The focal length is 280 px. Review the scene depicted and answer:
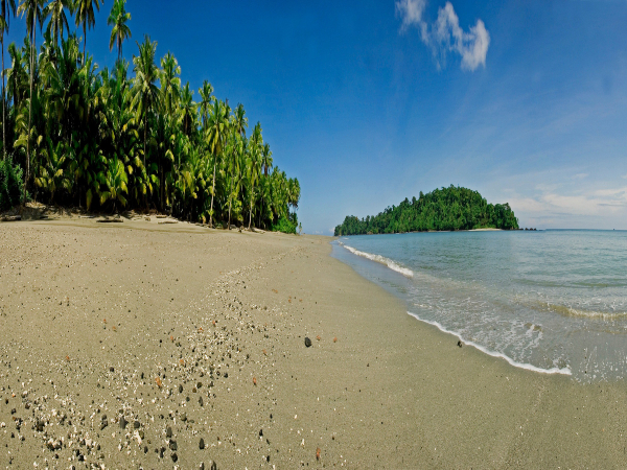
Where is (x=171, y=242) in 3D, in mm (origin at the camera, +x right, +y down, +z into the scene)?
(-5398, 299, 10602)

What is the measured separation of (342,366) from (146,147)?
2810 cm

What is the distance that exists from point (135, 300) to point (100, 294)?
0.63m

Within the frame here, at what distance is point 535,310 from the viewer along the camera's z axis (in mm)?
7324

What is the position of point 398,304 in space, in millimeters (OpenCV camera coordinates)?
(2316, 1890, 7562)

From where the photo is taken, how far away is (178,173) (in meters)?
27.6

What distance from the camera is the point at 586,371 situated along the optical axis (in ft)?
13.6

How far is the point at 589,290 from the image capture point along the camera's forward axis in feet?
31.8

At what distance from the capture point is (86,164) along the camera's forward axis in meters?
19.5

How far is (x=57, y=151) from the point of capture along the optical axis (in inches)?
743

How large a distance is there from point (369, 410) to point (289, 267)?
7.31 metres

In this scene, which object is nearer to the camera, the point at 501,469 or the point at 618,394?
the point at 501,469

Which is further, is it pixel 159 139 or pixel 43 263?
pixel 159 139

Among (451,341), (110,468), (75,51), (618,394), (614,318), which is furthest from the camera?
(75,51)

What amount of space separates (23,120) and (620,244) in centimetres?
6525

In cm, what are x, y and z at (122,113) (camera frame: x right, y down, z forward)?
(-1552, -990, 2262)

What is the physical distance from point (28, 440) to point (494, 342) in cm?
652

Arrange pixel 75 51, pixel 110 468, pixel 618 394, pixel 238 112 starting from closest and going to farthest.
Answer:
pixel 110 468, pixel 618 394, pixel 75 51, pixel 238 112

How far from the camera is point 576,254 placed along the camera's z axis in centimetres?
2345

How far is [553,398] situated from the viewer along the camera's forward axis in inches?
138

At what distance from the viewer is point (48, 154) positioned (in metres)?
18.7

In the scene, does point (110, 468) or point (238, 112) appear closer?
point (110, 468)

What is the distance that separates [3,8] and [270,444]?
31525 millimetres
